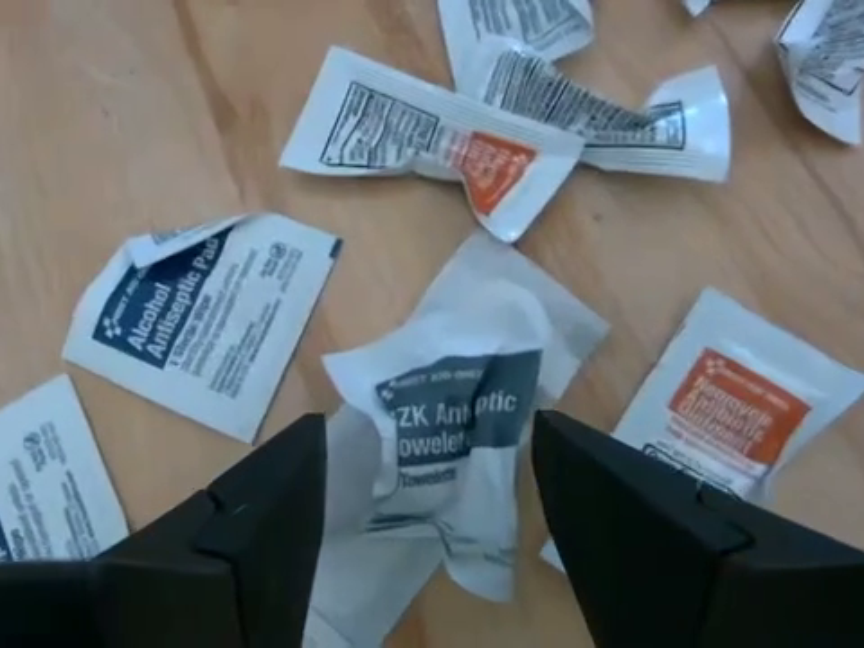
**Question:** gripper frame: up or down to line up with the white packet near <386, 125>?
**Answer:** up

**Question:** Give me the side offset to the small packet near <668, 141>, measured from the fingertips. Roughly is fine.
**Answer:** right: 5 centimetres

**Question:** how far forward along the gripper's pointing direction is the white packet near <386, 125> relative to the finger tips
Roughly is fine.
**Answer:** 4 centimetres

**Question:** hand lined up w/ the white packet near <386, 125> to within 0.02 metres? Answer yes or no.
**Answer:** no

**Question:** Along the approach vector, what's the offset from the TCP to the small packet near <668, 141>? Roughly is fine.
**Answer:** 3 centimetres

